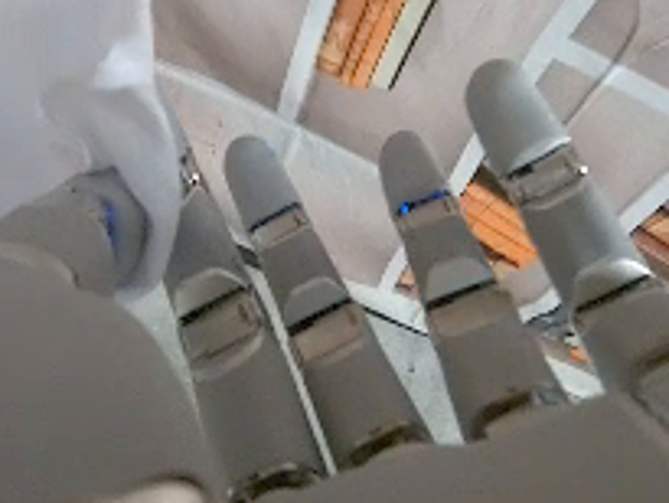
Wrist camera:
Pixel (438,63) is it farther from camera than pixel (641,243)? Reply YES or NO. NO
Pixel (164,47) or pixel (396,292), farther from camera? pixel (396,292)
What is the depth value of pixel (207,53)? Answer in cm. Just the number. 60.3
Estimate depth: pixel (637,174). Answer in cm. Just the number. 59.3
